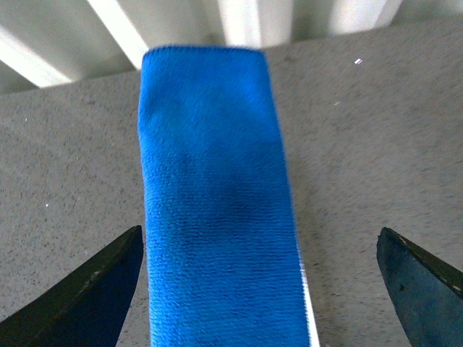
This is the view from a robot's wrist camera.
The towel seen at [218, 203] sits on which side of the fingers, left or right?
Left.

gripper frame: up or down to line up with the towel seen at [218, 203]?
Down.

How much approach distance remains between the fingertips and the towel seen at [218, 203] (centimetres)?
6.3 cm.

